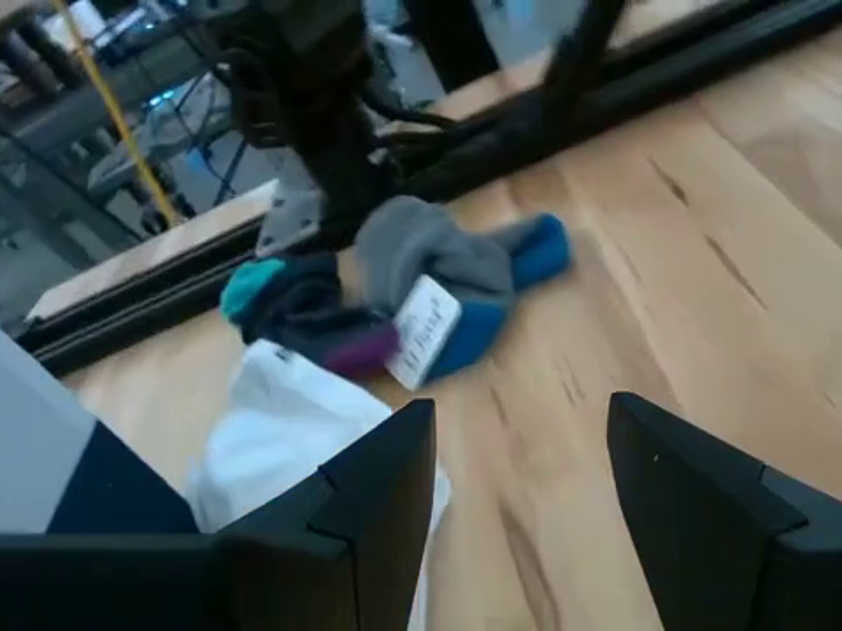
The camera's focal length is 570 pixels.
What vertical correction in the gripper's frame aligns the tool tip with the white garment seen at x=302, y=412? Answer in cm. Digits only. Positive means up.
-6.1
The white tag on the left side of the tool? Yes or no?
yes
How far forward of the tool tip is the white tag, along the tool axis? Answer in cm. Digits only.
16.2
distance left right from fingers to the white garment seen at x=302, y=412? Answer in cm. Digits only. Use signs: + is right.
-8.4
